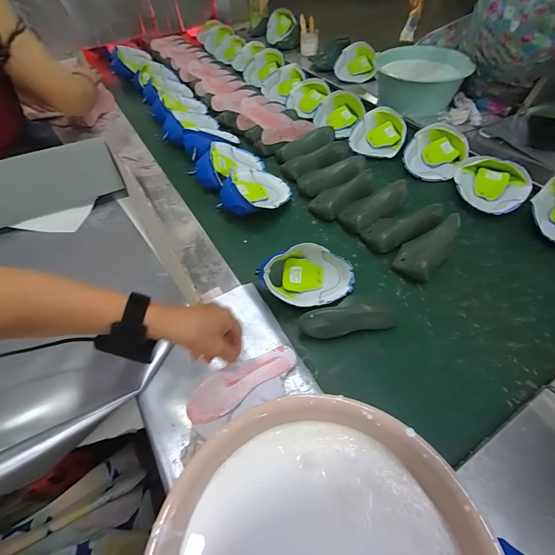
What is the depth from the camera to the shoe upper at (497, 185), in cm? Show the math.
Edge pixels: (454, 182), (532, 182)
Real span parallel to the image plane ≈ 19.7 cm
Span in the image = 532 - 454 = 78 px
Focal length ≈ 300 px
Depth = focal length · real span / span in the image = 300 · 19.7 / 78 = 75.8 cm
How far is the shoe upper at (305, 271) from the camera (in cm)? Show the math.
Edge pixels: (256, 273), (354, 273)
Real span parallel to the image plane ≈ 18.8 cm
Span in the image = 354 - 256 = 98 px
Depth = focal length · real span / span in the image = 300 · 18.8 / 98 = 57.6 cm
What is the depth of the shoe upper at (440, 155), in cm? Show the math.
Edge pixels: (403, 152), (468, 152)
Real span parallel to the image plane ≈ 18.3 cm
Span in the image = 468 - 403 = 65 px
Depth = focal length · real span / span in the image = 300 · 18.3 / 65 = 84.5 cm
